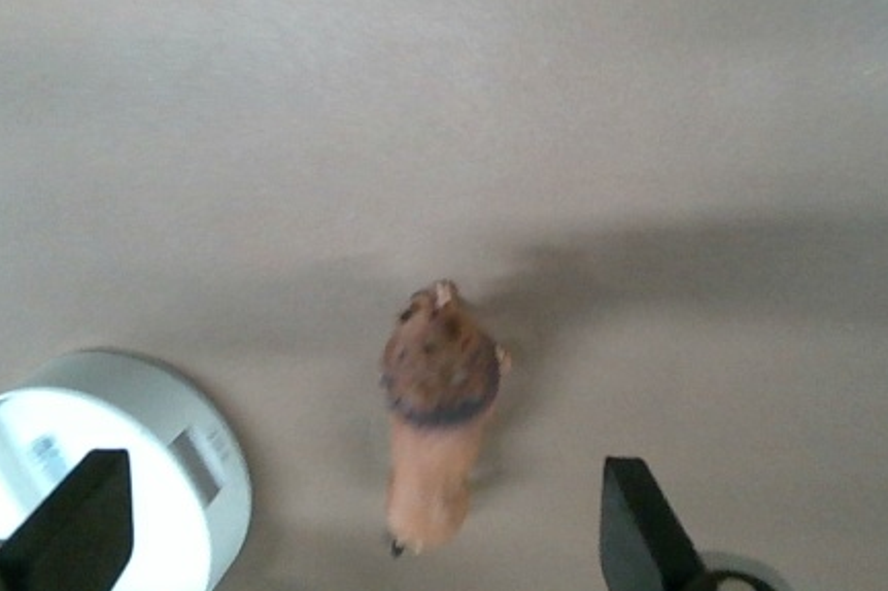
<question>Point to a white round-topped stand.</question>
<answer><169, 519></answer>
